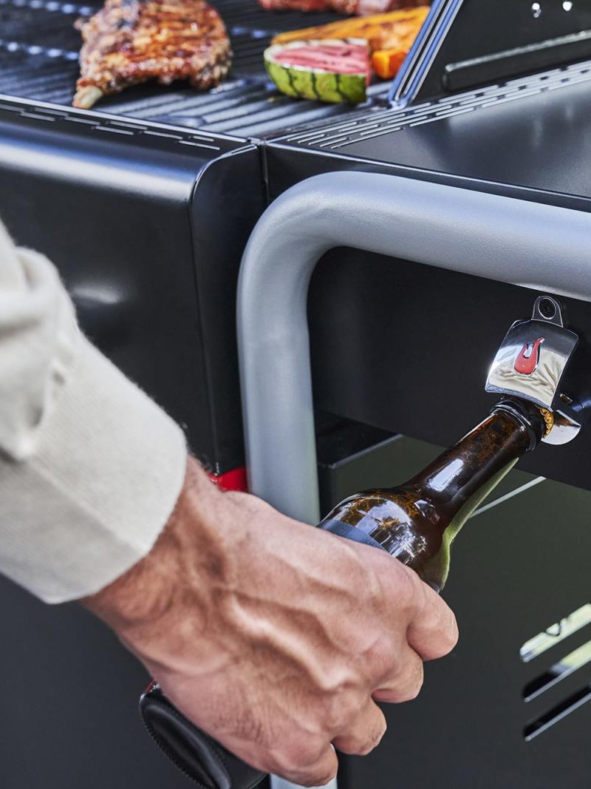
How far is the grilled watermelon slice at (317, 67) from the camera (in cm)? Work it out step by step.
Opposite edges: (266, 71), (371, 69)
Real size ≈ 9.8 cm
Apparent size = √((371 - 266)² + (71 - 69)²) = 105 px
Focal length ≈ 1250 px
Distance = focal length × real size / apparent size = 1250 × 9.8 / 105 = 116.7 cm
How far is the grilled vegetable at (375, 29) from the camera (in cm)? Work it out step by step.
Opposite edges: (271, 42), (427, 15)
Real size ≈ 16.8 cm
Apparent size = √((427 - 271)² + (42 - 15)²) = 158 px
Distance = focal length × real size / apparent size = 1250 × 16.8 / 158 = 132.9 cm
